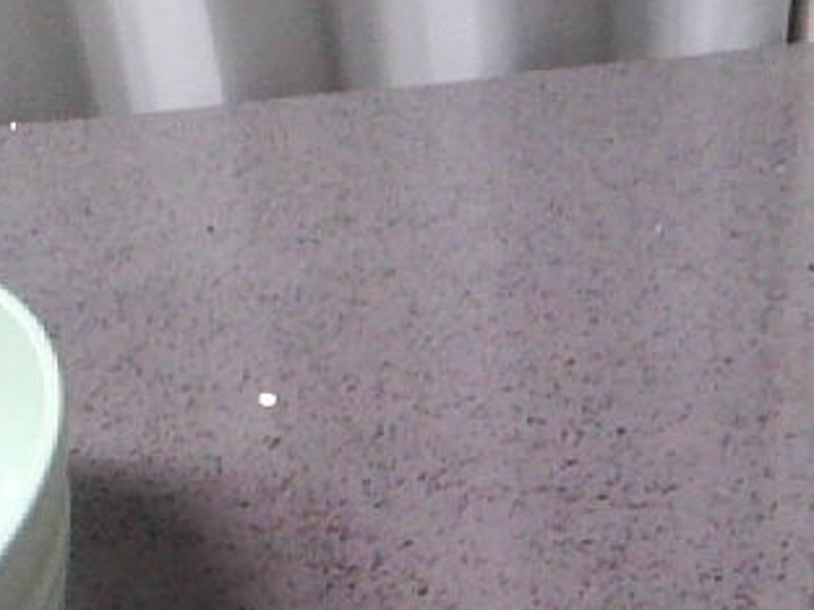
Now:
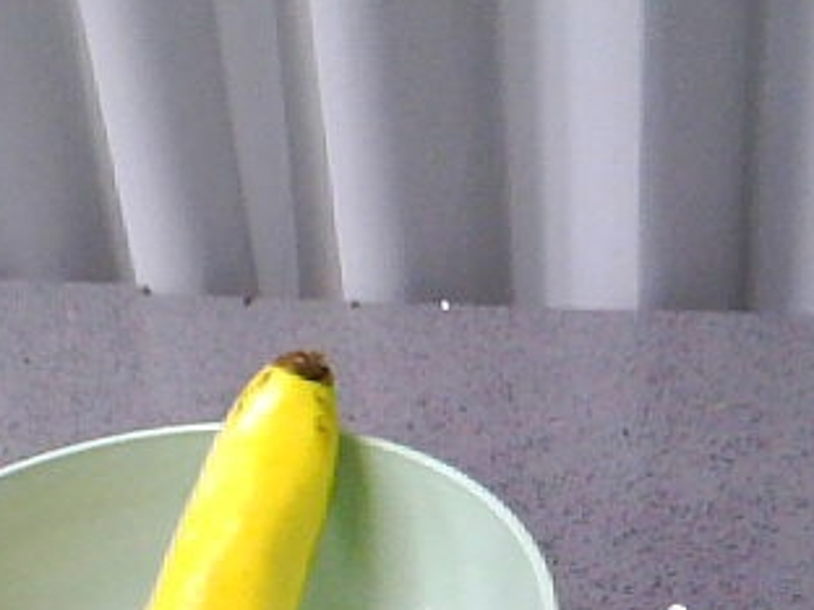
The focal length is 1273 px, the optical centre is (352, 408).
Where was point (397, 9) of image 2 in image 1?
out of view
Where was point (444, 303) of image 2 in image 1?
[13, 124]
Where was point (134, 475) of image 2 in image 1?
out of view
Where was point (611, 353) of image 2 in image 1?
[195, 152]
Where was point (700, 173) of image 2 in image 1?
out of view
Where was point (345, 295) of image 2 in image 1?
out of view
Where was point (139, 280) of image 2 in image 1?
out of view
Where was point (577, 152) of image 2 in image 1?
out of view
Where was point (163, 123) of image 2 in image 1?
out of view
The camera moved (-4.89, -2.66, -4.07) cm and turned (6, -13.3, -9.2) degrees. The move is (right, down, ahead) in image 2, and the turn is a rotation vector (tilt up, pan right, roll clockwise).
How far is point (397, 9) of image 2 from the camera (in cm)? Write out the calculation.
In image 1: out of view, so can't triangulate
Estimated depth ≈ 64.0 cm
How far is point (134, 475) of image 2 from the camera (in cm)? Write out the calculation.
In image 1: out of view, so can't triangulate
Estimated depth ≈ 39.3 cm
